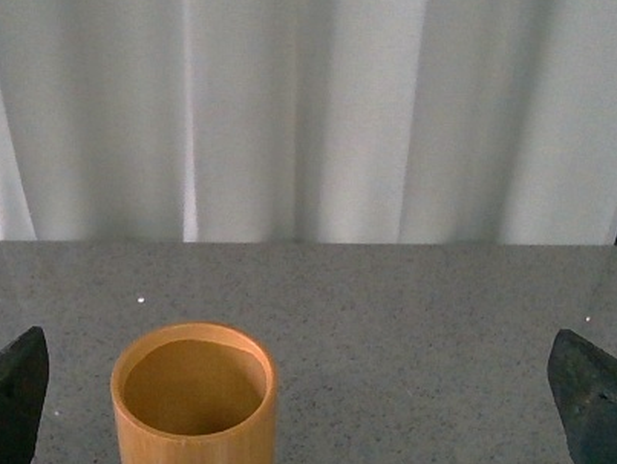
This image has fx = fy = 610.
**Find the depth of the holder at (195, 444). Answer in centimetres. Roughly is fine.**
Somewhere near 27cm.

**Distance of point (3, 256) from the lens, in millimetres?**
Approximately 594mm.

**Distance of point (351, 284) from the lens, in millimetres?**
Roughly 590mm from the viewpoint.

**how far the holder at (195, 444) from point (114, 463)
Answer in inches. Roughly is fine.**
They're about 7in apart.

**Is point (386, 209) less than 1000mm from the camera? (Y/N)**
Y

